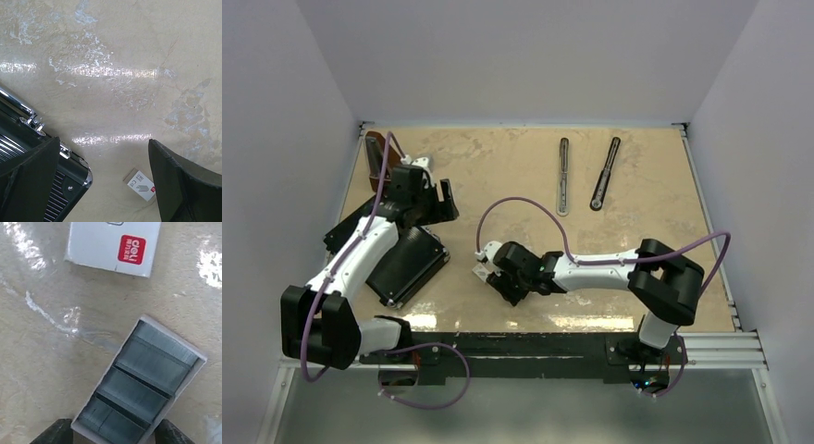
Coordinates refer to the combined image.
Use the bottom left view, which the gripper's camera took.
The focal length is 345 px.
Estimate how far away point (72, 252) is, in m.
0.12
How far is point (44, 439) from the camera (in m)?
0.11
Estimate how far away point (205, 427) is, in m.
0.15
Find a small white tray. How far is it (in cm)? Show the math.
Pixel: (193, 368)
Opposite edges: (107, 370), (167, 410)
Size in the image = sqrt((167 - 107)^2 + (410 - 370)^2) = 72 px
Physical size: about 3.1 cm
Distance = focal length * physical size / size in the image = 345 * 3.1 / 72 = 14.9 cm
